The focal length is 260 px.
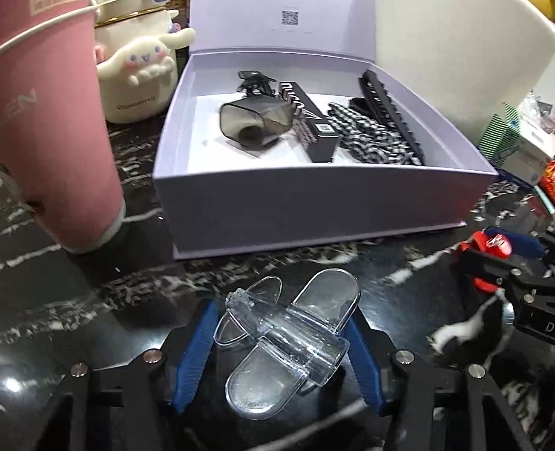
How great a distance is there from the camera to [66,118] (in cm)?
7.9

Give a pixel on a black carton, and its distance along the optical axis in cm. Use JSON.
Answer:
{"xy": [315, 127], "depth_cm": 19.1}

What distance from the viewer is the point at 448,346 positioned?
4.66 inches

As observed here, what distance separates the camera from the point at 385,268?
0.15 m

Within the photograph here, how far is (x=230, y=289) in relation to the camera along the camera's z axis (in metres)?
0.13

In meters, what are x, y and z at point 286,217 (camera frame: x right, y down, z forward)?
(0.005, -0.004, 0.134)

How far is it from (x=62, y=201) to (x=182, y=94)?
0.391 ft

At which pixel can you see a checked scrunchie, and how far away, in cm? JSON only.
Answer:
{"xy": [366, 132], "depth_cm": 20.1}

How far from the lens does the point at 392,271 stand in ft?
0.49

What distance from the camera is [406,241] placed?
166 millimetres

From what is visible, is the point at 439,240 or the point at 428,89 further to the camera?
the point at 428,89

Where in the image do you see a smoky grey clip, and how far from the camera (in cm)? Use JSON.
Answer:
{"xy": [254, 122], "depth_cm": 18.3}

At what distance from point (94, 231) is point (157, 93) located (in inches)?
6.25

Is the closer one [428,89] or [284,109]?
[284,109]

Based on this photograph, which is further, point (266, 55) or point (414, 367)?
point (266, 55)

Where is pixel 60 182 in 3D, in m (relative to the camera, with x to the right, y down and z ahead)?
(-0.104, -0.022, 0.092)

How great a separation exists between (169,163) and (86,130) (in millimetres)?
49

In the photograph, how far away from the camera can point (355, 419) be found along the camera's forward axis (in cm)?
9.4

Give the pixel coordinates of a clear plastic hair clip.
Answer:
(285, 340)

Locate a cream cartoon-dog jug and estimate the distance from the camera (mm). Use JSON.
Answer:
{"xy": [136, 73], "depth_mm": 175}

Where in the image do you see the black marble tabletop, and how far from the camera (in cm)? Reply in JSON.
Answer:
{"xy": [64, 290], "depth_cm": 11.8}

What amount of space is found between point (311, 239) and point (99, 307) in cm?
13.1

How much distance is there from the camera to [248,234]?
0.457ft
